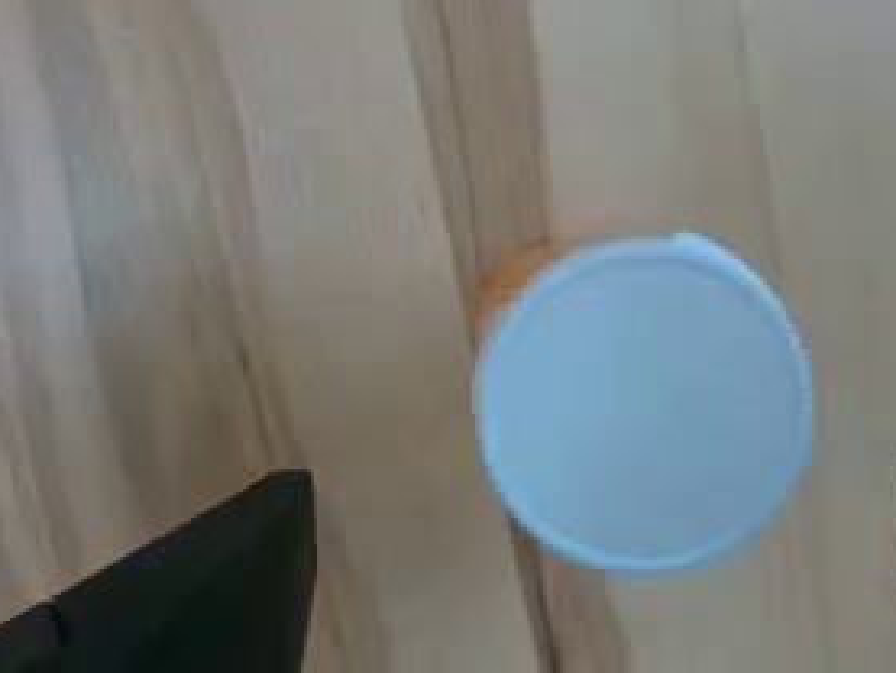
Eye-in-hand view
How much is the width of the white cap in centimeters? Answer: To grasp the white cap, the gripper must open about 2.4 cm.
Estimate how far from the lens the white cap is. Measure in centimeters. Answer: The white cap has a depth from the camera of 7.7 cm.
